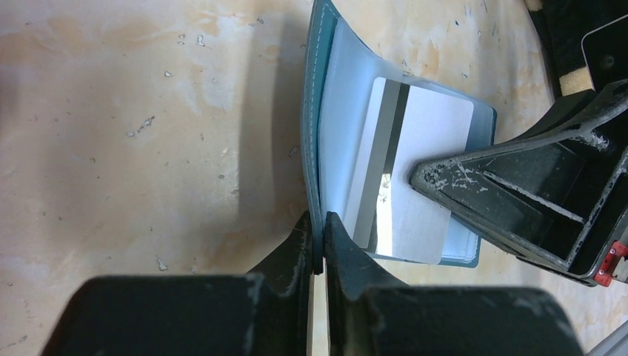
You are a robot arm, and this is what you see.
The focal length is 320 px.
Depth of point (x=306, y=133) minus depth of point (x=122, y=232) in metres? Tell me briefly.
Approximately 0.020 meters.

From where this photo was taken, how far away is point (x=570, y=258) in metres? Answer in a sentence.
Its depth is about 0.143 meters.

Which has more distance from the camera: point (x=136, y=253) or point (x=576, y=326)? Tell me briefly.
Looks like point (x=576, y=326).

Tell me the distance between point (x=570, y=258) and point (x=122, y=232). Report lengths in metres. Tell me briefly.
~0.187 meters

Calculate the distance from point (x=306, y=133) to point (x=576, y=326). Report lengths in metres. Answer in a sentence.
My estimate is 0.385 meters.

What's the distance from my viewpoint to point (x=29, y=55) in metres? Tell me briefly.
0.099 meters.

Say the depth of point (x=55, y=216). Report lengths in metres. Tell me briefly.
Estimated at 0.103 meters.

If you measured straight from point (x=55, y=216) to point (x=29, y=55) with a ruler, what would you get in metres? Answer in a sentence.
They're about 0.051 meters apart.

